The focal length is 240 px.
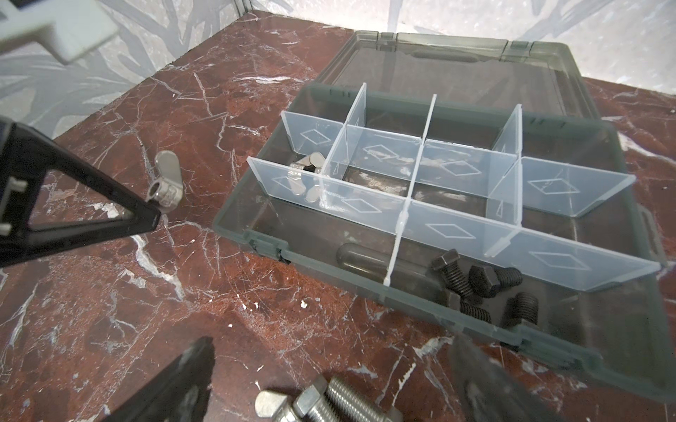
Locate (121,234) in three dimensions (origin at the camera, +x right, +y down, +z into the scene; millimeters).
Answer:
(-139, 14, 160)

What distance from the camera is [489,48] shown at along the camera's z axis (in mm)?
351

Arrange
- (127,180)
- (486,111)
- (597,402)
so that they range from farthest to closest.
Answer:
(127,180), (486,111), (597,402)

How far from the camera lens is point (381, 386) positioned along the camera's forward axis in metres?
0.17

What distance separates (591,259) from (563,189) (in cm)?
6.6

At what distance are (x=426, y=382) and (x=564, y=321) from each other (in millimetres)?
112

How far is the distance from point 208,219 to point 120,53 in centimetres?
44.6

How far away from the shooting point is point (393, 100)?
0.853 ft

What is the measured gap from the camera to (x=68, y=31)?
4.54 inches

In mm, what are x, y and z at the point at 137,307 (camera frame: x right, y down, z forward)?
(-178, 84, 222)

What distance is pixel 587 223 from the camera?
0.647 ft

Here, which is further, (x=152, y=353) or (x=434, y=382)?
(x=152, y=353)

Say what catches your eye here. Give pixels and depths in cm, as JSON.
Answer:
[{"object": "dark grey organizer case", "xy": [234, 222], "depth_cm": 22.3}, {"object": "red marble tabletop", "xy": [109, 292], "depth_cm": 23.3}]

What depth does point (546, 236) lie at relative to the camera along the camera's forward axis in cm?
15.4

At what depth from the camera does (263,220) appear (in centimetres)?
25.2

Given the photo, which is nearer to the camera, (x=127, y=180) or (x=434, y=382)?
(x=434, y=382)

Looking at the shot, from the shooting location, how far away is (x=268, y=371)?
0.18 metres

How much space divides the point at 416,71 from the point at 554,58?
17.8 centimetres
